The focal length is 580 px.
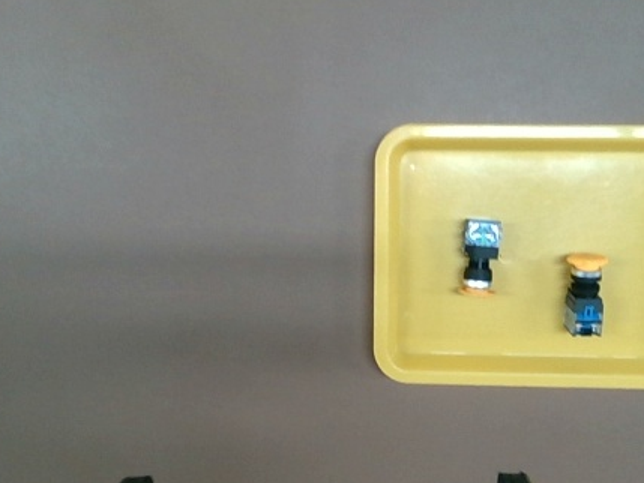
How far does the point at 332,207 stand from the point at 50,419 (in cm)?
41.5

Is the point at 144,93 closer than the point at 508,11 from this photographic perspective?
No

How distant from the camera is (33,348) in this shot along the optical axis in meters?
0.68

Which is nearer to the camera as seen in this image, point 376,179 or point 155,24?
point 376,179

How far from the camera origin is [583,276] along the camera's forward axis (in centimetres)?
55.4

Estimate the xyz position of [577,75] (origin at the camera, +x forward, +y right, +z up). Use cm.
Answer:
(56.6, 25.3, 16.4)

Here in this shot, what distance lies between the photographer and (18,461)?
70.1 cm

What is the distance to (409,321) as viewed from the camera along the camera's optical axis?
61.9 centimetres

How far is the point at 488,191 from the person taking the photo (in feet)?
1.94

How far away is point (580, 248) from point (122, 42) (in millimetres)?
519

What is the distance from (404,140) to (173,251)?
0.28 meters

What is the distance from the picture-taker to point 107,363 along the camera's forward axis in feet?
2.20

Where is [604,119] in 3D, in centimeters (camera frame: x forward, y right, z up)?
(56.7, 28.2, 12.3)

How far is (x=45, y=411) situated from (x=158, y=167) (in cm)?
31.9

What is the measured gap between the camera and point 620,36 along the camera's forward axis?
21.87 inches

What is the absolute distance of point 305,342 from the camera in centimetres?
63.6

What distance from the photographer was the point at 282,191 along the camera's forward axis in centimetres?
62.0

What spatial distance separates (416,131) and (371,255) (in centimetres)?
13.7

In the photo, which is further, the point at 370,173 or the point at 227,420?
the point at 227,420

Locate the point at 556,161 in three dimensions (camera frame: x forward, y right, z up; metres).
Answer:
(0.580, 0.239, 0.082)

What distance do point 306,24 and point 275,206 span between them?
0.609 ft
